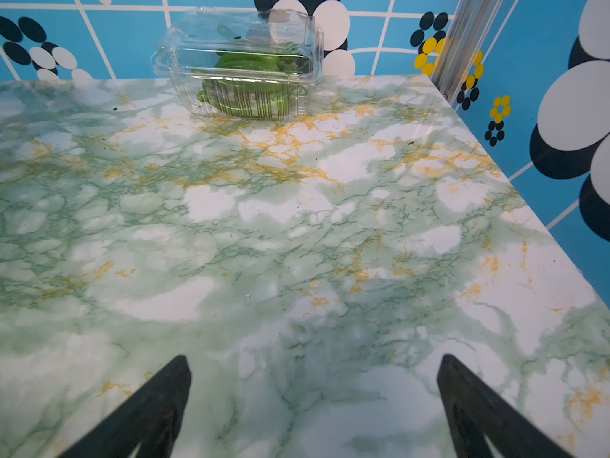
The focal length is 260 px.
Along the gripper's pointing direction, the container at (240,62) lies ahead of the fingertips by 10.2 in.
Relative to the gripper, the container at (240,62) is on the left.
